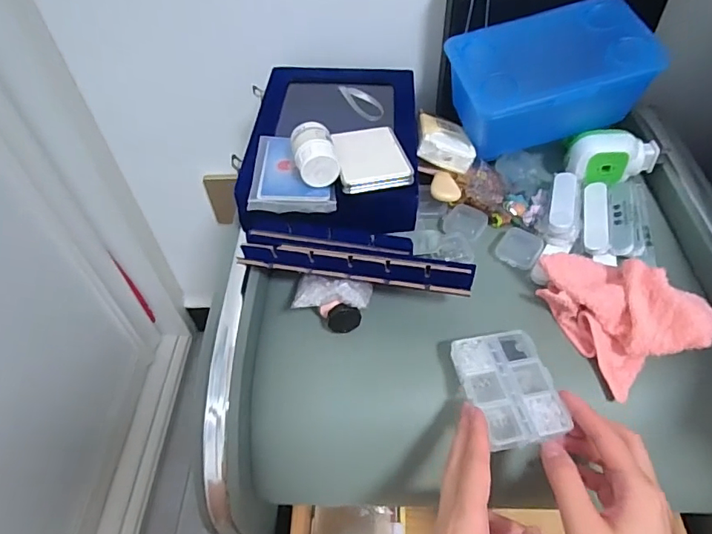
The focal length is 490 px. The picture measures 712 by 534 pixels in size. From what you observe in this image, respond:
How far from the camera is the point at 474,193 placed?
0.444 metres

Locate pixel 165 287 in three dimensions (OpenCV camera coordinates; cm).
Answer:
(-31.0, 3.3, 79.6)

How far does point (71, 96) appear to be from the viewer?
572 mm

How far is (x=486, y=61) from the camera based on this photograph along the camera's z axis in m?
0.435

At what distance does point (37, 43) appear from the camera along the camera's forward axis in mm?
519

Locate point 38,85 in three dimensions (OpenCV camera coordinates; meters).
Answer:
(-0.349, -0.199, 0.540)

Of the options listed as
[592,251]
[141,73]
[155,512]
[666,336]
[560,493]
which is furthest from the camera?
[155,512]

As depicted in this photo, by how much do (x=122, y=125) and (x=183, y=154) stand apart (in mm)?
92

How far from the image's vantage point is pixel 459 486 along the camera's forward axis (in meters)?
0.288

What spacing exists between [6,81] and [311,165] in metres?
0.382

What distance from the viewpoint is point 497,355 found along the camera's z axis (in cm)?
35.9

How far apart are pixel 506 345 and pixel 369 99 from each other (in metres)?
0.305

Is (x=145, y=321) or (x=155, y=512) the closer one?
(x=155, y=512)

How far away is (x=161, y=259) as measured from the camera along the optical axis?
2.523 feet

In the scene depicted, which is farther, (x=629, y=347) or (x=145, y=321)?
(x=145, y=321)

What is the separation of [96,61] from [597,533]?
2.159 ft

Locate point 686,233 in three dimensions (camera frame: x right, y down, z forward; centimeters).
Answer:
(29.7, -3.0, 44.1)

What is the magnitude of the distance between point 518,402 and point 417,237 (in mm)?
153

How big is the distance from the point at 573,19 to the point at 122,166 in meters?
0.562

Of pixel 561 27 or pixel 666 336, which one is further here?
pixel 561 27

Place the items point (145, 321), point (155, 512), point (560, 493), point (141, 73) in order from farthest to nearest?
point (145, 321) > point (155, 512) > point (141, 73) > point (560, 493)

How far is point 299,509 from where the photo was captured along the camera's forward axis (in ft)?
1.412

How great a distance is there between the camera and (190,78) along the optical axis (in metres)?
0.656
